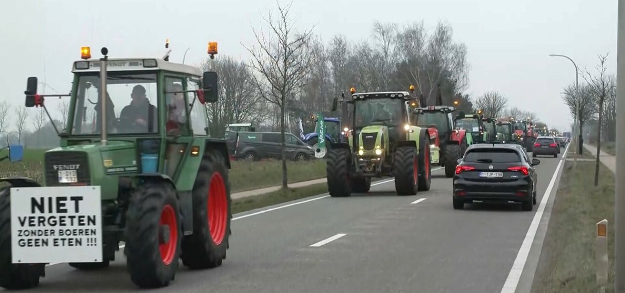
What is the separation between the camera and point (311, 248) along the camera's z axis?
13.2 metres

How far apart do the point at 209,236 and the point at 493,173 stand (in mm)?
9809

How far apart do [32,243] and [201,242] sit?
2.33 meters

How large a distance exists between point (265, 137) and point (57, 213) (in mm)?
40448

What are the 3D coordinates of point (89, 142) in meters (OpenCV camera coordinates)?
(-2.61, -0.05, 10.06)

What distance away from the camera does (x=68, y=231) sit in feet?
29.5

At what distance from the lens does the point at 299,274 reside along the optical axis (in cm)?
1062

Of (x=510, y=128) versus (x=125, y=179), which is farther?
(x=510, y=128)

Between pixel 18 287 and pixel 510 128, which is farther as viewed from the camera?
pixel 510 128

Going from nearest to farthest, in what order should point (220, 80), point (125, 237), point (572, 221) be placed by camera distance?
point (125, 237) → point (572, 221) → point (220, 80)

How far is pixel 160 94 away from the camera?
403 inches

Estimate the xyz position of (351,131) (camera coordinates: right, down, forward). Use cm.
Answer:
(113, -42, 2505)

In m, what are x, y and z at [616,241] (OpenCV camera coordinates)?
(2.95, 0.92, 8.37)

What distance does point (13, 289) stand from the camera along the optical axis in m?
9.32

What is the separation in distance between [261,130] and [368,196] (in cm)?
4899

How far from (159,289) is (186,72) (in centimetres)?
300

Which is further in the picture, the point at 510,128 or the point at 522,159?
the point at 510,128

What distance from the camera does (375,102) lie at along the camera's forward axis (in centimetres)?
2509

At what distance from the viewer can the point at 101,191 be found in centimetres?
915

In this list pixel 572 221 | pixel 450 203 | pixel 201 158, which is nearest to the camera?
pixel 201 158

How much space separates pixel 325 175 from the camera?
3631 centimetres

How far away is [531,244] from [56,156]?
778cm

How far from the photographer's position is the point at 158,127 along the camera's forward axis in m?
10.1
